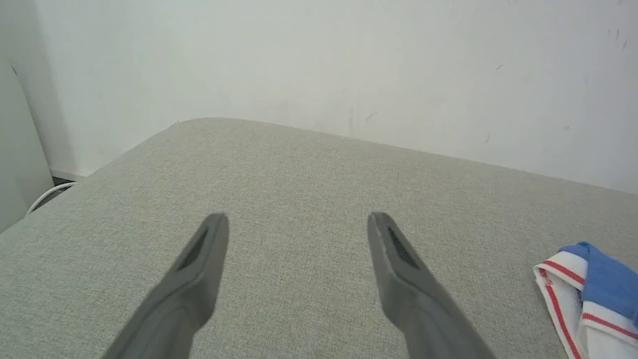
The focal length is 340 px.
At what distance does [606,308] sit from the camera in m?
0.235

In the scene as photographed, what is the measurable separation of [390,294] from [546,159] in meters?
0.726

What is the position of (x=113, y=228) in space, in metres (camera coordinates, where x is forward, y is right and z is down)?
(0.313, -0.190, 0.045)

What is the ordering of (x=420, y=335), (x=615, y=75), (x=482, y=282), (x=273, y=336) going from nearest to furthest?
(x=420, y=335) → (x=273, y=336) → (x=482, y=282) → (x=615, y=75)

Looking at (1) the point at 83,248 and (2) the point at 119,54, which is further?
(2) the point at 119,54

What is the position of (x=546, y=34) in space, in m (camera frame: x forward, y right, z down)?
(0.560, 0.373, -0.238)

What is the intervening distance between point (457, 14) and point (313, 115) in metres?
0.317

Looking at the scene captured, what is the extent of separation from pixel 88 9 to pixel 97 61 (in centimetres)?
10.9

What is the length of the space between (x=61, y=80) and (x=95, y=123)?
121 mm

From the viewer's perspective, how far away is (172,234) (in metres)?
0.307

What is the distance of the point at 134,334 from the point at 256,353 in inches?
7.33

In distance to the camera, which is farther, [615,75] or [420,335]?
[615,75]

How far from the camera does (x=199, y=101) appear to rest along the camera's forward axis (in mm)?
748

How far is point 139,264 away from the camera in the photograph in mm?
279

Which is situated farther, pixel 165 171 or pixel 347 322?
pixel 165 171

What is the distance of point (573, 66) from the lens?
576 mm

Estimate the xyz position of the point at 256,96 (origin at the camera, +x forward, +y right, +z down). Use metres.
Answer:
(0.719, -0.133, -0.174)

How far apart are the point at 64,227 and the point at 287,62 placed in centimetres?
47.8

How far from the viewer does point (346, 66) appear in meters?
0.649

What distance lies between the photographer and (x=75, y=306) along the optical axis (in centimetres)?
25.0

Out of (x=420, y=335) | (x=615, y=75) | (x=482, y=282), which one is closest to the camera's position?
(x=420, y=335)

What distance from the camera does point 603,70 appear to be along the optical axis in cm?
57.0

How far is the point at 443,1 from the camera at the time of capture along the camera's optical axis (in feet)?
1.845
